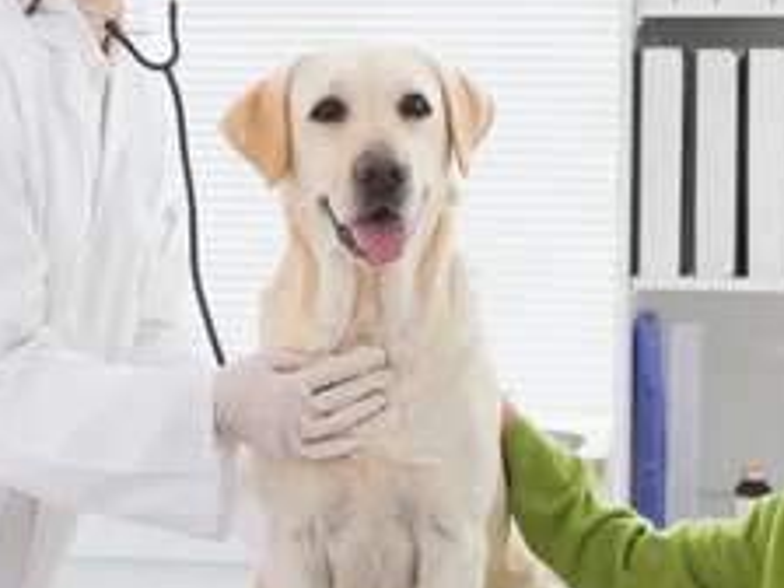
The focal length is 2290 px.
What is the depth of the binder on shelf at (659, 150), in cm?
305.3
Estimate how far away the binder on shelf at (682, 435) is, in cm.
313.9
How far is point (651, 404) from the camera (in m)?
3.08
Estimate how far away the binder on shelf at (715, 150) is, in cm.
304.7
